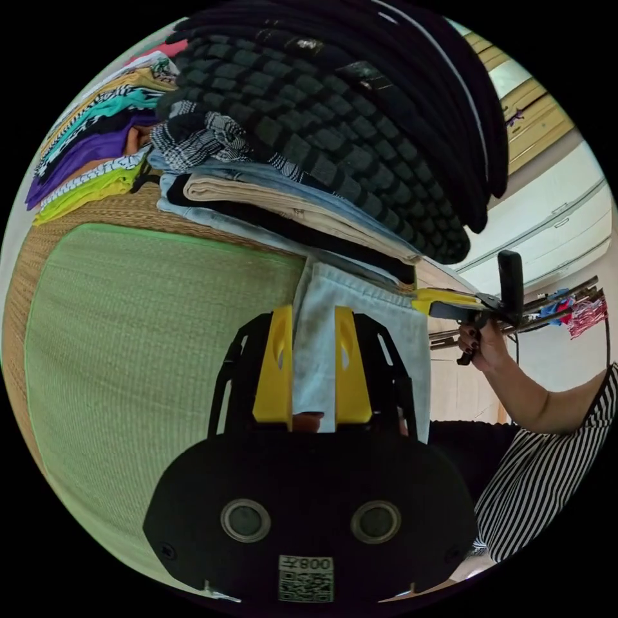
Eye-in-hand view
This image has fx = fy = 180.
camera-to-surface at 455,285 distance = 170.2 cm
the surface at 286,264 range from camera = 23.6 cm
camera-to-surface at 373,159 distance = 11.2 cm
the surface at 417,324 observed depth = 27.7 cm
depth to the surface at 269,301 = 21.2 cm
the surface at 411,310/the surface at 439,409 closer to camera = the surface at 411,310
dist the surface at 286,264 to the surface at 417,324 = 23.2 cm
